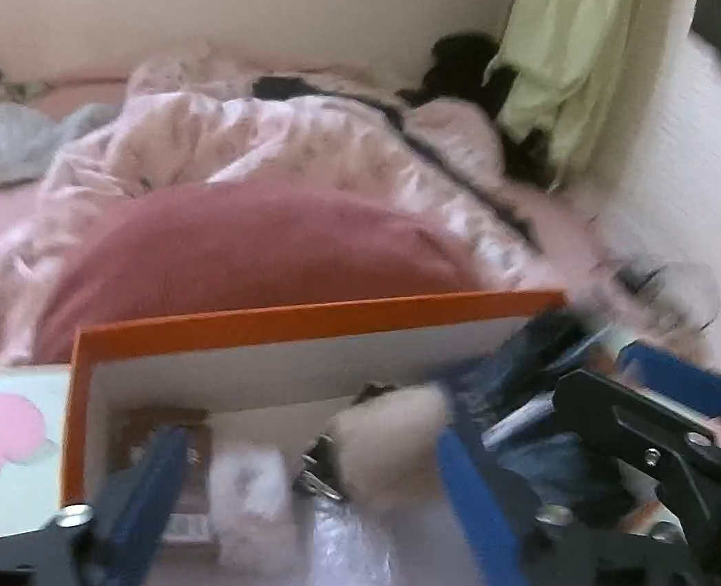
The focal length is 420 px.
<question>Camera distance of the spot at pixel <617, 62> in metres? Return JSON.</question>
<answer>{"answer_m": 0.713}</answer>
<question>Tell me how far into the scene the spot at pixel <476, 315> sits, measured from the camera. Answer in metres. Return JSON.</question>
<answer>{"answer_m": 0.193}</answer>
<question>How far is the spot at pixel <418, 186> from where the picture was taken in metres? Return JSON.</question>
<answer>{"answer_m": 0.528}</answer>
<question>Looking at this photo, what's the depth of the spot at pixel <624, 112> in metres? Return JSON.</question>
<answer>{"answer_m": 0.776}</answer>
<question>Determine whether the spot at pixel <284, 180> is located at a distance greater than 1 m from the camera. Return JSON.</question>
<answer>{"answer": false}</answer>
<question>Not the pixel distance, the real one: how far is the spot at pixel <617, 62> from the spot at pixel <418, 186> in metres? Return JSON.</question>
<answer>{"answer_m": 0.655}</answer>
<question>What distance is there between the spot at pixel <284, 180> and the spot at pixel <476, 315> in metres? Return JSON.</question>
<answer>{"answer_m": 0.336}</answer>
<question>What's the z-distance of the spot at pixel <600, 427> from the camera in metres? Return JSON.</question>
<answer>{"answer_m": 0.098}</answer>
